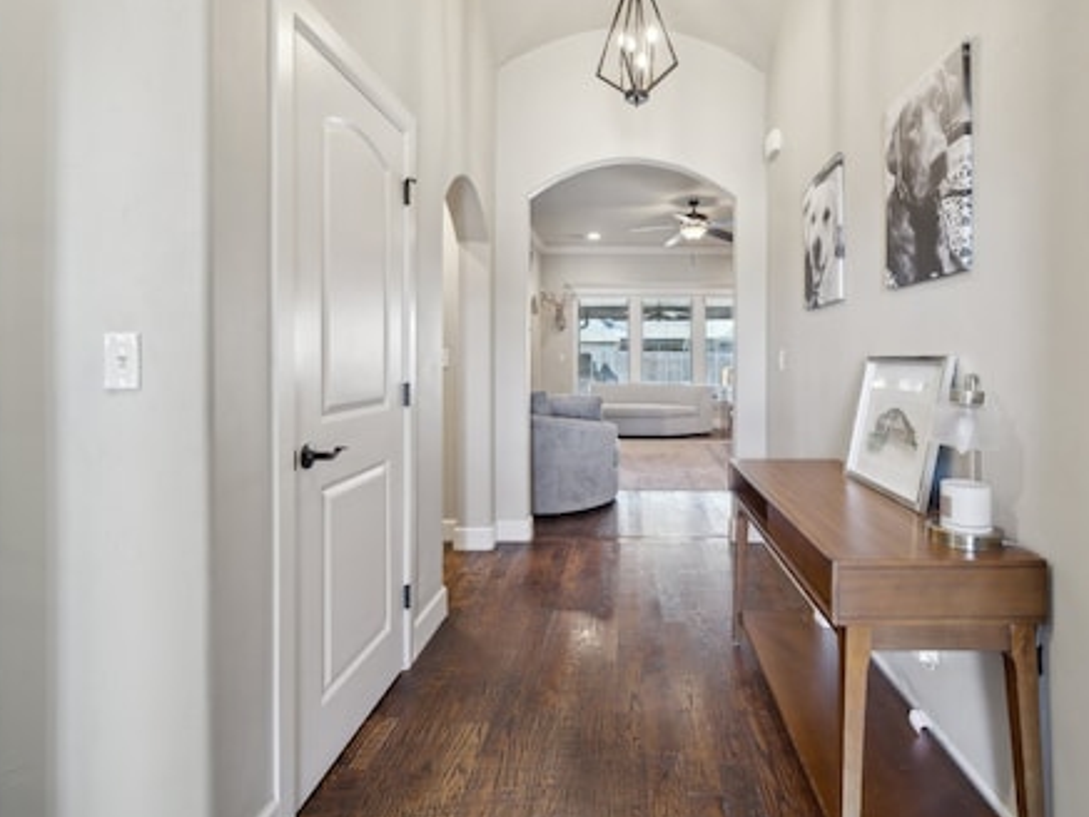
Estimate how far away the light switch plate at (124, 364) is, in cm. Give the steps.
Opposite edges: (122, 332), (121, 391)
Physical span ≈ 12.5 cm
Span in the image = √((122 − 121)² + (391 − 332)²) = 59 px
Focal length ≈ 680 px
Distance = focal length × physical span ÷ span in the image = 680 × 12.5 ÷ 59 = 144.1 cm
